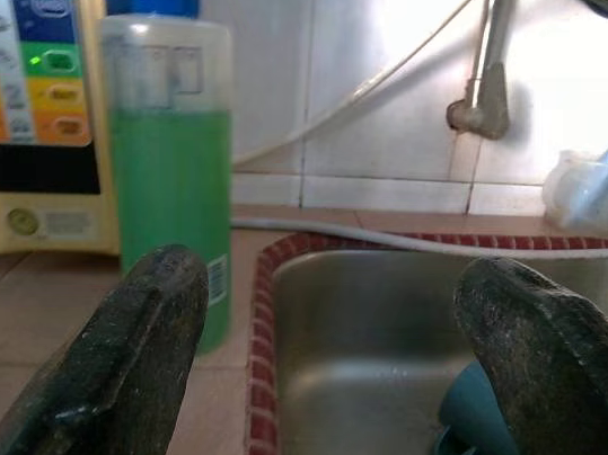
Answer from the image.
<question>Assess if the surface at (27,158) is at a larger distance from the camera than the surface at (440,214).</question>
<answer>Nope</answer>
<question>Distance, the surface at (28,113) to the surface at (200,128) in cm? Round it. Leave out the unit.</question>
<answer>13</answer>
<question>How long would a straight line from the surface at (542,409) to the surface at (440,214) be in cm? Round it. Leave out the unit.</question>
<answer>45</answer>
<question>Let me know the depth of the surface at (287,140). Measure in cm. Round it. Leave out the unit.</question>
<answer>45</answer>
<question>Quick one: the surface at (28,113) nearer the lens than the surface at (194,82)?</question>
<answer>Nope</answer>
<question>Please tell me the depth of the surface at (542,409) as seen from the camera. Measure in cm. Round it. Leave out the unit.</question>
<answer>7</answer>
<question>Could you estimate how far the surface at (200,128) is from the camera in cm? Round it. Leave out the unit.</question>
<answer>21</answer>
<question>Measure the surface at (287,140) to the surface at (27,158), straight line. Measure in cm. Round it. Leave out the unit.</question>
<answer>24</answer>
